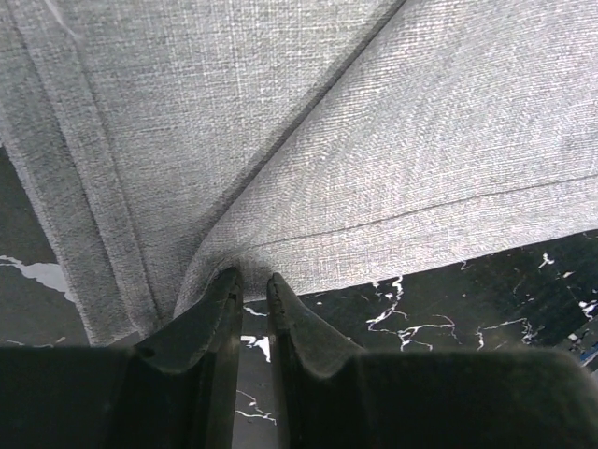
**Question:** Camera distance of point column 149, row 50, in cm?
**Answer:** 9.2 centimetres.

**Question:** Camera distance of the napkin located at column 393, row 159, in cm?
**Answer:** 13.8 centimetres.

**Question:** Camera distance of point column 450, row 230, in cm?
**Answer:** 16.2 centimetres.

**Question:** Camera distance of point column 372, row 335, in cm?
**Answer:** 21.7 centimetres.

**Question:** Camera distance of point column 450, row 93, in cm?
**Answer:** 13.0 centimetres.

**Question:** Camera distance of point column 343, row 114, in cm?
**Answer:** 11.8 centimetres.

